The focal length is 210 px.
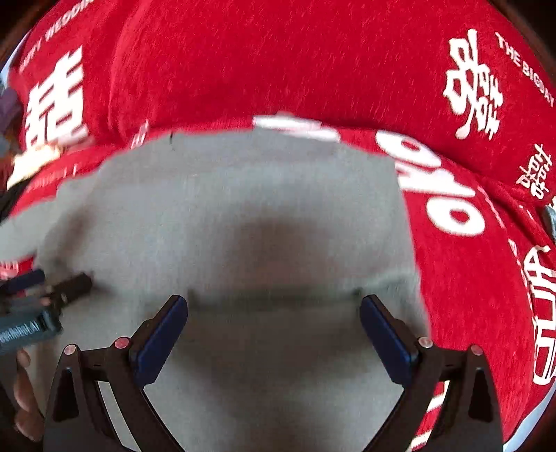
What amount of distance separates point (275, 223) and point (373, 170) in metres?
0.129

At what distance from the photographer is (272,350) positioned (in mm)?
114

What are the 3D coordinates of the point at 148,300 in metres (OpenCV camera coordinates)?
(-0.089, 0.046, 0.131)

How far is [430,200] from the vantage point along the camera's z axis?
19.7cm

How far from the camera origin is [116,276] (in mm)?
141

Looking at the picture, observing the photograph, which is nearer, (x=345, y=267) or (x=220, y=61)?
(x=345, y=267)

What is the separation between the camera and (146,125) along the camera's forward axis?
300 mm

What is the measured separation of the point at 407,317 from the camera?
11.2cm

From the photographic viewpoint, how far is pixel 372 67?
0.186 metres

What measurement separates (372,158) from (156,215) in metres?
0.240

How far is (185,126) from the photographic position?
0.978 feet

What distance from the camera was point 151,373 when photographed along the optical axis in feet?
0.207

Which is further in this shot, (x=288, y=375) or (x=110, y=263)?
(x=110, y=263)

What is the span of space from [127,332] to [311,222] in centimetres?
16.7

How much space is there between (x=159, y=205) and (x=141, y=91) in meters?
0.234

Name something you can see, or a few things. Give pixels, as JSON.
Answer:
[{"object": "red cloth", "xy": [468, 278]}]

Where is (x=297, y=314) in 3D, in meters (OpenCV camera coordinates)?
(0.016, 0.048, 0.126)

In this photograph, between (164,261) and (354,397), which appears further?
(164,261)
